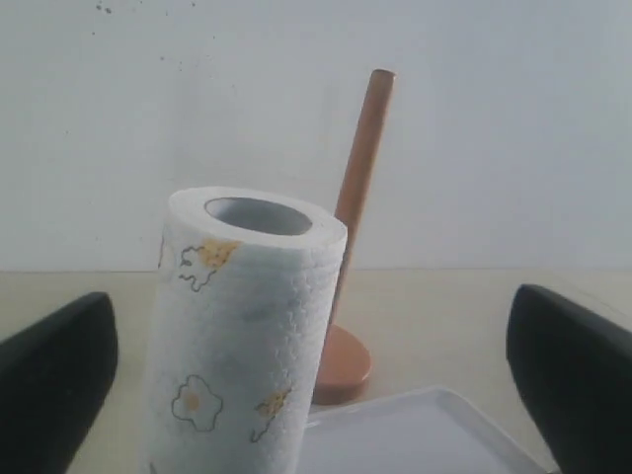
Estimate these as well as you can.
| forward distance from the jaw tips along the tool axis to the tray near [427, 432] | 10.5in |
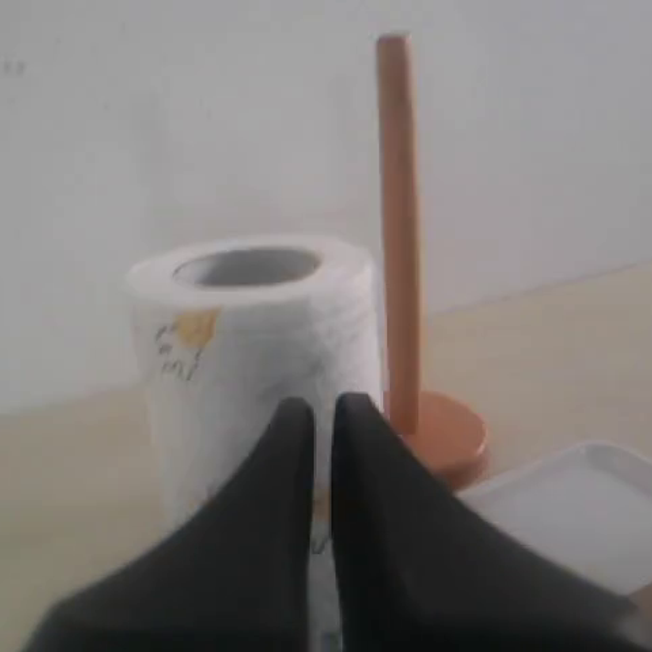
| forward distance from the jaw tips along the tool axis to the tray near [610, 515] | 10.7in |
